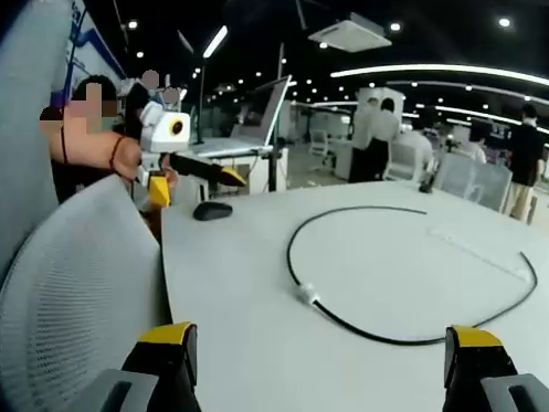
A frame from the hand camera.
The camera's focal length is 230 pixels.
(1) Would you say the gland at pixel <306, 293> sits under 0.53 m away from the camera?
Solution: Yep
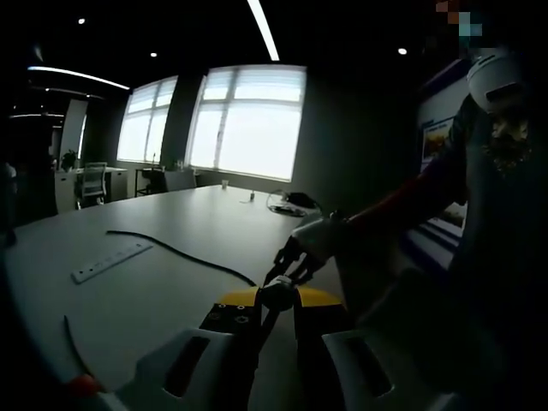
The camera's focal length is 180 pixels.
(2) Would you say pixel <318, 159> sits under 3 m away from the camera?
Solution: Yep
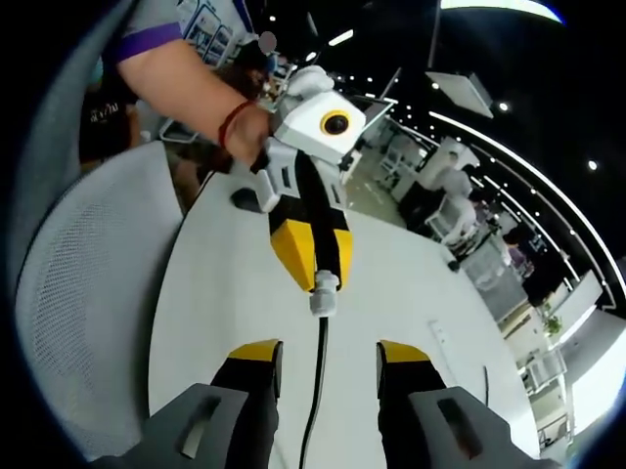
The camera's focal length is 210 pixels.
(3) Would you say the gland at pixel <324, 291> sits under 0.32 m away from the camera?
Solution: Yep
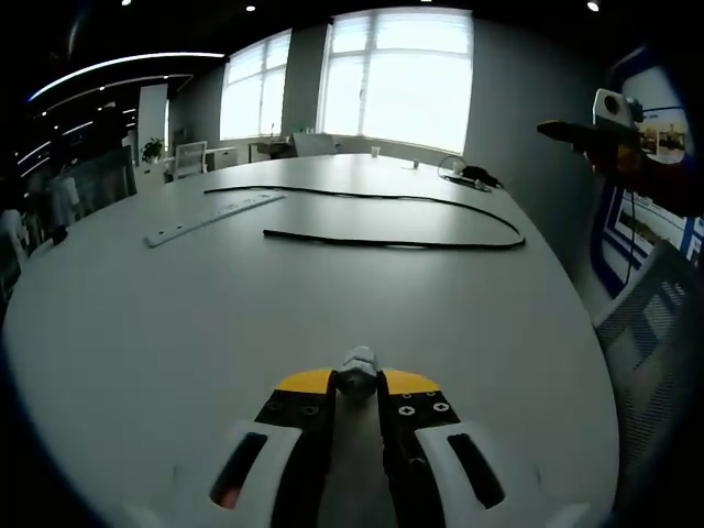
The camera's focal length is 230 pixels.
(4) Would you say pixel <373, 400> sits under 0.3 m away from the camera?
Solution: Yep
